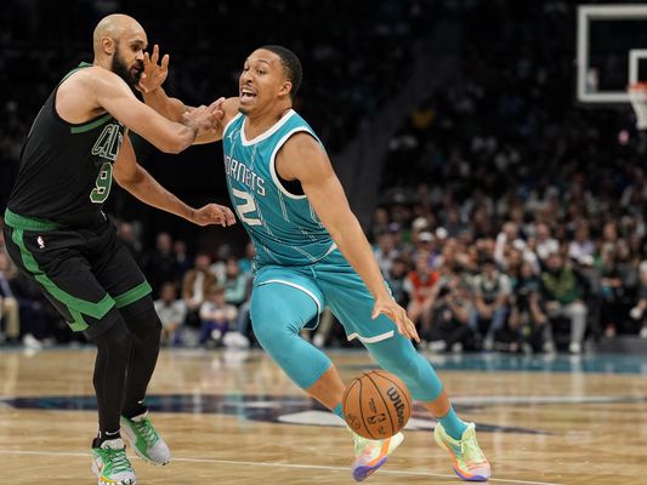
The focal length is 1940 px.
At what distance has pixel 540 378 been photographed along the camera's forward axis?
2025 cm

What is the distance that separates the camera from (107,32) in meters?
9.41

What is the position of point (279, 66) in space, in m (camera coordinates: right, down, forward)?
(-0.21, -0.86, 9.39)

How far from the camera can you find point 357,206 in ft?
120

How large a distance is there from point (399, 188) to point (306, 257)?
26774 millimetres

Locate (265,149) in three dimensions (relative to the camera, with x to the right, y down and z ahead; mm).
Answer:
(-279, -445, 9290)

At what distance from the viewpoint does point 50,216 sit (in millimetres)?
9398

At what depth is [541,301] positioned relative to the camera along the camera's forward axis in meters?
27.5

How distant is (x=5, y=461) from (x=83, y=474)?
753 millimetres

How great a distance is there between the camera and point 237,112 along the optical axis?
9875 millimetres

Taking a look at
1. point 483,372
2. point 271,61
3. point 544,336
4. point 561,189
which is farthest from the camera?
point 561,189

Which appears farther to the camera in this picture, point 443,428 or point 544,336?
point 544,336

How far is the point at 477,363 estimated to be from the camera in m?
24.1

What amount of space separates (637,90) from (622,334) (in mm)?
3771

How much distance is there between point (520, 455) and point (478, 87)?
1086 inches

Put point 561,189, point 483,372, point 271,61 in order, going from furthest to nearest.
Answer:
point 561,189 → point 483,372 → point 271,61

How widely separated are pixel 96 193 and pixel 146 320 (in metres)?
0.71

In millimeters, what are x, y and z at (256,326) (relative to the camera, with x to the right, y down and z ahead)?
(-316, 399, 9172)

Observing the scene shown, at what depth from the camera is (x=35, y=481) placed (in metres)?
9.35

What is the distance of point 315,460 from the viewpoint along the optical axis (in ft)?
34.8

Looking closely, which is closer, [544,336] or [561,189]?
[544,336]

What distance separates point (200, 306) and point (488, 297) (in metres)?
4.78

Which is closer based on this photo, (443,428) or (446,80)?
(443,428)
